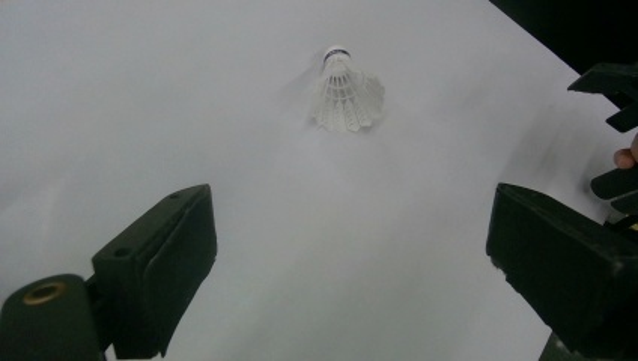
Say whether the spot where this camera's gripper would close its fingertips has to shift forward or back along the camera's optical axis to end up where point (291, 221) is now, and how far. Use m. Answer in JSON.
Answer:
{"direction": "forward", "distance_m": 0.137}

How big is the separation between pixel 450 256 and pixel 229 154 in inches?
7.90

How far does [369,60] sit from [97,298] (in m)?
0.319

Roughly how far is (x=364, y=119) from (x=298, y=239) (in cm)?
12.4

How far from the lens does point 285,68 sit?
11.90 inches

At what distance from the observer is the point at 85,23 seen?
26.8cm

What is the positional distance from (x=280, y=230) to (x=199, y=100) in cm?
12.8

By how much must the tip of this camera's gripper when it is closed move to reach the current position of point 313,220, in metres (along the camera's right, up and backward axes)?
(-0.014, -0.024, -0.142)

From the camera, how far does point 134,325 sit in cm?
6.1

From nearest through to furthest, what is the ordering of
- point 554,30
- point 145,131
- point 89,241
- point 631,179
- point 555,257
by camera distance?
point 555,257
point 89,241
point 145,131
point 631,179
point 554,30

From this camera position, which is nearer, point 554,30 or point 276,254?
point 276,254

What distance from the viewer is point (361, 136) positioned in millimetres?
295

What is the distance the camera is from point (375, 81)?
0.868ft

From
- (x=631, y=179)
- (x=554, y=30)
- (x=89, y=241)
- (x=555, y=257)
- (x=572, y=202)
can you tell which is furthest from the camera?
(x=554, y=30)

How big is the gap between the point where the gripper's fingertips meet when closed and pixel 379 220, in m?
0.163

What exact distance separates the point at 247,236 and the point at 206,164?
0.211ft

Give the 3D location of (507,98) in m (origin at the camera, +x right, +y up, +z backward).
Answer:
(0.208, 0.091, -0.358)

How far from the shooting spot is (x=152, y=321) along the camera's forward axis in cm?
6.2

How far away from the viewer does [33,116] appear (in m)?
0.232

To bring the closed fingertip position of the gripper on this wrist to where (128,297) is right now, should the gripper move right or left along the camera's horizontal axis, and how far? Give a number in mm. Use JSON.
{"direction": "left", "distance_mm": 45}

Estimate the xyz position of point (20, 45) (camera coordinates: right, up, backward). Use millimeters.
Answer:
(-228, 103, -248)

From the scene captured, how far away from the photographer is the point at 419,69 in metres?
0.343

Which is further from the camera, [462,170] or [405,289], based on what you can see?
[462,170]

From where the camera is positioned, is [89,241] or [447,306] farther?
[447,306]

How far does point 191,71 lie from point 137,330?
0.258m

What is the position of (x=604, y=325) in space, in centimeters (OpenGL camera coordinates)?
(5.4, -2.8, -6.2)

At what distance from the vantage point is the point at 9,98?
23.2 cm
